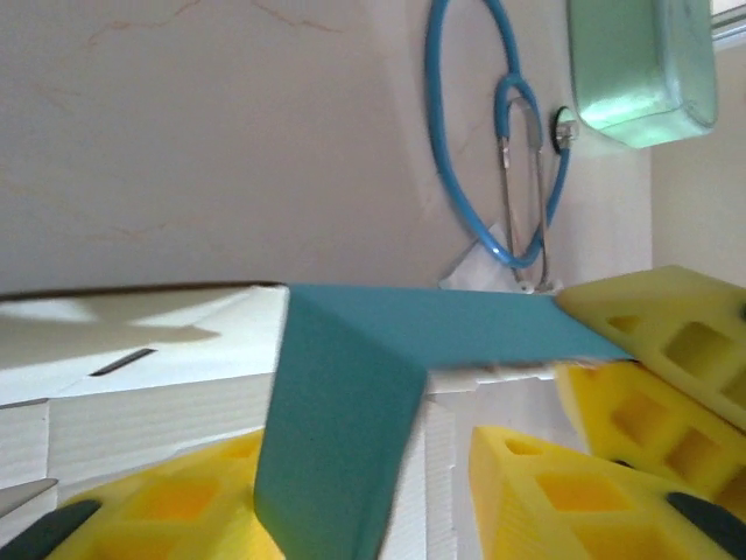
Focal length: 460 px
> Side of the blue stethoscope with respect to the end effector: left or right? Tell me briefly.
Right, I think.
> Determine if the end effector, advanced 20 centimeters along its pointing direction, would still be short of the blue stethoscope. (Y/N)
Y
